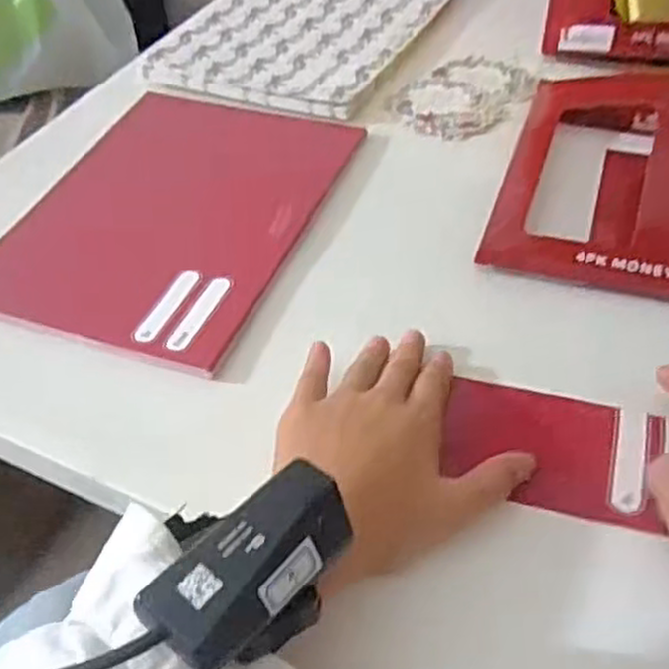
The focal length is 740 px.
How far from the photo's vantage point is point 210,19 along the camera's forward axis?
2.312 ft

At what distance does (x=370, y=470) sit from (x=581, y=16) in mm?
479

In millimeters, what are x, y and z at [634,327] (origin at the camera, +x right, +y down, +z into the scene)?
(153, 5, 430)

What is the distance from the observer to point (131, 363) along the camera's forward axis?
39.0cm

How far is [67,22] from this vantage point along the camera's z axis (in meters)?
0.816

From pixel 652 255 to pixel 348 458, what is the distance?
0.252m

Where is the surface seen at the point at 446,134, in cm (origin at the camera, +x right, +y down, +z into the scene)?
(7.0, -12.5, 57.7)

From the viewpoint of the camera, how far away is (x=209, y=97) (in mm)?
598

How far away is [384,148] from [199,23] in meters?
0.249

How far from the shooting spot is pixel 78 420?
0.364 meters

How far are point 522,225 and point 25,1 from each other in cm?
58.2

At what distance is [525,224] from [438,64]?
22.3 cm

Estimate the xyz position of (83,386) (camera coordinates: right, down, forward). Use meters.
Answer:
(-0.133, 0.028, 0.377)

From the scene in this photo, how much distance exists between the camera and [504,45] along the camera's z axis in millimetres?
692

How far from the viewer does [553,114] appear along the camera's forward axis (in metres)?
0.586

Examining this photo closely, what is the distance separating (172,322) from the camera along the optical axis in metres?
0.414

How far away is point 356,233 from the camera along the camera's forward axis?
48.3 centimetres
